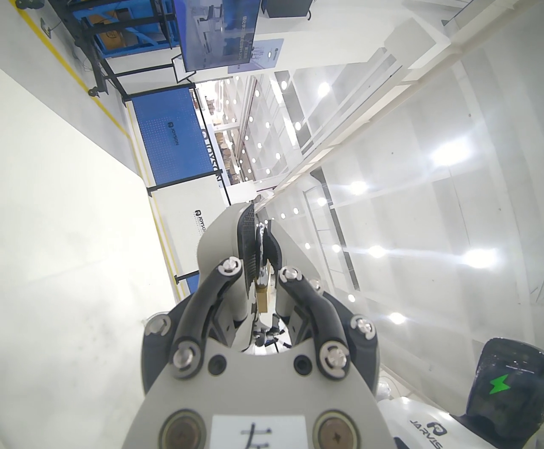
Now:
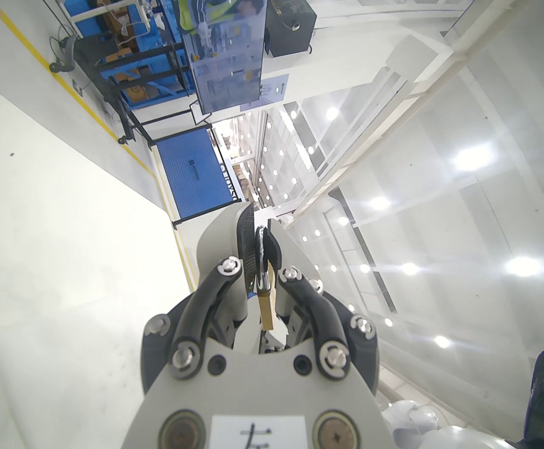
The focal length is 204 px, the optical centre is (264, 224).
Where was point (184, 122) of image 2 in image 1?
[164, 78]
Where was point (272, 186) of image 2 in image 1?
[255, 160]
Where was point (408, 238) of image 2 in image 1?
[379, 223]
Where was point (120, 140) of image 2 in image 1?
[90, 91]
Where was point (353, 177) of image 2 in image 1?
[336, 159]
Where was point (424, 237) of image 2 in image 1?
[393, 224]
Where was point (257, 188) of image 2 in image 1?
[239, 160]
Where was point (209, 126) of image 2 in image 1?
[192, 85]
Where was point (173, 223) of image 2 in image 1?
[148, 189]
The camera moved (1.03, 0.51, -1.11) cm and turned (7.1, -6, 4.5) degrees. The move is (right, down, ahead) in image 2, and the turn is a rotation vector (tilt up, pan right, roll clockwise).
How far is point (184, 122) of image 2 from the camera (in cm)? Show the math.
Same point in image 1: (164, 78)
Lens distortion: too large to triangulate
Depth ≈ 325.0 cm
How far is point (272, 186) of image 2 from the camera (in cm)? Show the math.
Same point in image 1: (255, 160)
Lens distortion: small
Corrected for the turn = (255, 160) rotated by (-7.1, 6, -4.5) degrees = (272, 187)
Disparity in y = 187 − 186 = 1 px, too small to triangulate
Depth ≈ 966.8 cm
